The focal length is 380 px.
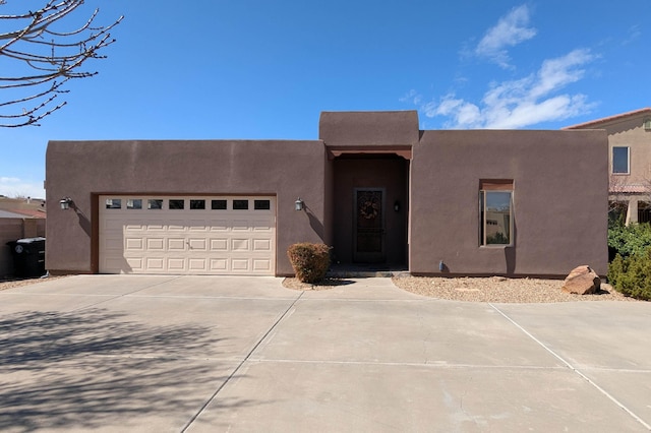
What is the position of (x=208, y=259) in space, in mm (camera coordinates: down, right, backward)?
(1247, -3390, -10984)

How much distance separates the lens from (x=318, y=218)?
1054cm

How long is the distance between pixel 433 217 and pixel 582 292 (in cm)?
379

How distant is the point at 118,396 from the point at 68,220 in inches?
369

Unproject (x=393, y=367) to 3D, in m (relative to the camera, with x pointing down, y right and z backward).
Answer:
(1.75, 0.78, -4.40)

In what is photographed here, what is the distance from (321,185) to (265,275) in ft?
9.95

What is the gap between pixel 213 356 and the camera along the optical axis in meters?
4.70

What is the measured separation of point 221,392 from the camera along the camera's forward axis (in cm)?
375

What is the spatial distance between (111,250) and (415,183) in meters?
9.03

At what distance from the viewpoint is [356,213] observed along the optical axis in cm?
1272

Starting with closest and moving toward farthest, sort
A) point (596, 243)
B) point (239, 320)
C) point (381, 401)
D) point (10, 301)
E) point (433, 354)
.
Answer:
point (381, 401) < point (433, 354) < point (239, 320) < point (10, 301) < point (596, 243)

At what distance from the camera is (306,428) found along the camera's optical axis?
3.16 metres

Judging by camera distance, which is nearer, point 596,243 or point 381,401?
point 381,401

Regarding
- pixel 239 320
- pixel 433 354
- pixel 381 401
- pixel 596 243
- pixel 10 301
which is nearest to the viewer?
pixel 381 401

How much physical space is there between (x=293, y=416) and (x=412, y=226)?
7821 millimetres

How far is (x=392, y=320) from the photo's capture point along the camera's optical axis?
20.9 ft

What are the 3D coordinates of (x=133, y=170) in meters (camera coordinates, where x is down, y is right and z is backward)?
(-1.33, -5.52, -10.97)

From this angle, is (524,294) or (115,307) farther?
(524,294)

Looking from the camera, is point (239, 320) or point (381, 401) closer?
point (381, 401)

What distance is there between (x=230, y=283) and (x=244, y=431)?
696cm

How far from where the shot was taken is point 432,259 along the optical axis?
10469mm

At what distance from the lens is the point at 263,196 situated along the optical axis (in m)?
10.9

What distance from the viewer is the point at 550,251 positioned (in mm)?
10258
